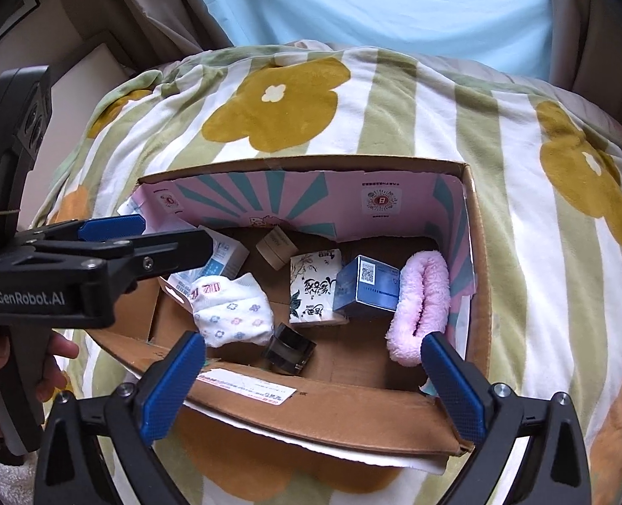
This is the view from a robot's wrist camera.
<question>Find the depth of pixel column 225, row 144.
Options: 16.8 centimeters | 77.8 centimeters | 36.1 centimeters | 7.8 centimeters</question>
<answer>36.1 centimeters</answer>
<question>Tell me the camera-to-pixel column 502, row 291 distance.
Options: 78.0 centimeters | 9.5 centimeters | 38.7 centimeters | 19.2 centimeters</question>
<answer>19.2 centimeters</answer>
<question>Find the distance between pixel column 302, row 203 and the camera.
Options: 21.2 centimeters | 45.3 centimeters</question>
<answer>21.2 centimeters</answer>
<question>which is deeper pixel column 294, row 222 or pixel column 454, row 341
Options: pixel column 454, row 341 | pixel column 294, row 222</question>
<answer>pixel column 294, row 222</answer>
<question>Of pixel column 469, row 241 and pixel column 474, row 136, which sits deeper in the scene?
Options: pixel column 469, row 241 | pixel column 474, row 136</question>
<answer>pixel column 474, row 136</answer>
